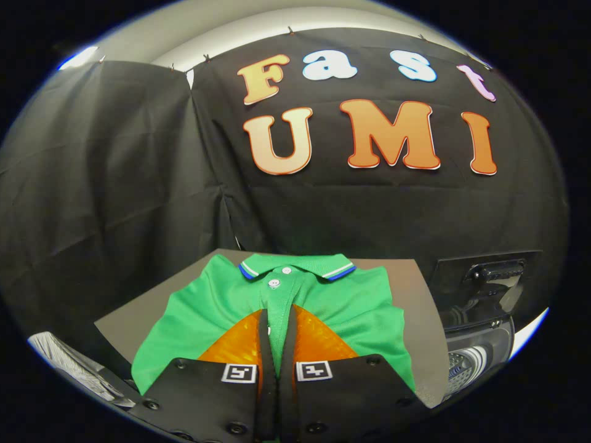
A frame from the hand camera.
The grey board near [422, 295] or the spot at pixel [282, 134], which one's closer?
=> the grey board near [422, 295]
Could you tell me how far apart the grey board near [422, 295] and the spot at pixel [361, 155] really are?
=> 67 cm
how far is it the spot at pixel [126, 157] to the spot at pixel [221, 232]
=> 67 cm
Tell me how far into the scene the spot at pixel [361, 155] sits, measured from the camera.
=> 74 cm
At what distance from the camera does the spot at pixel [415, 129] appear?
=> 61 cm
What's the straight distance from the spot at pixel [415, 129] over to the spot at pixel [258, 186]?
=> 79 cm
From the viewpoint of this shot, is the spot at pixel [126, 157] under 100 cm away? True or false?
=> true
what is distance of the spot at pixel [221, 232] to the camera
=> 105 cm
